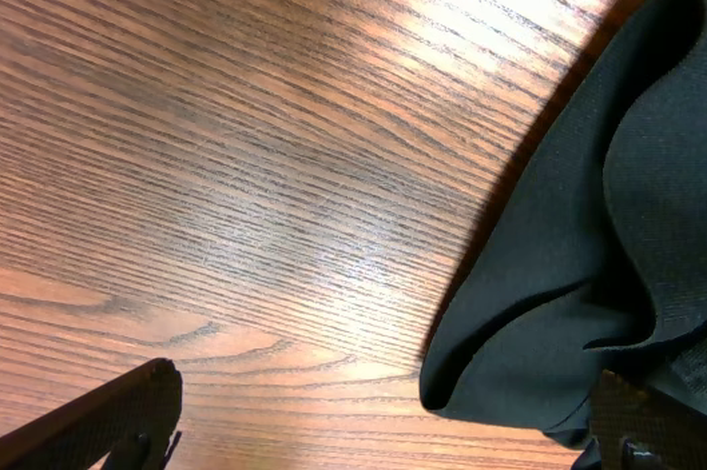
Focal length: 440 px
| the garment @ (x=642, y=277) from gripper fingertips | 123 mm |
